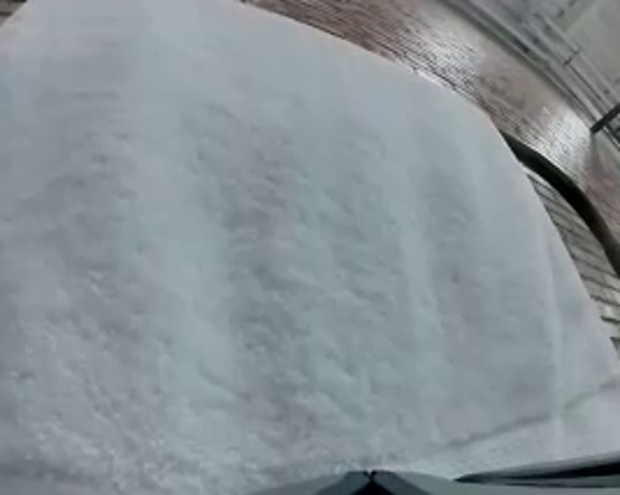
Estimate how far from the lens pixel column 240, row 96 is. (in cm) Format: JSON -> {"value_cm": 18.1}
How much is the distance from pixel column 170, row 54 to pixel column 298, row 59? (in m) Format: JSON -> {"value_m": 0.084}
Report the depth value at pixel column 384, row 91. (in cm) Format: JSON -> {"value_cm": 25.2}
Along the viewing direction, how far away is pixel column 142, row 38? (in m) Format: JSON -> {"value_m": 0.177}
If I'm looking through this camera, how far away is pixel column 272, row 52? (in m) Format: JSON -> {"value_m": 0.219}
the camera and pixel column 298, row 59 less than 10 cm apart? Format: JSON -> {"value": false}
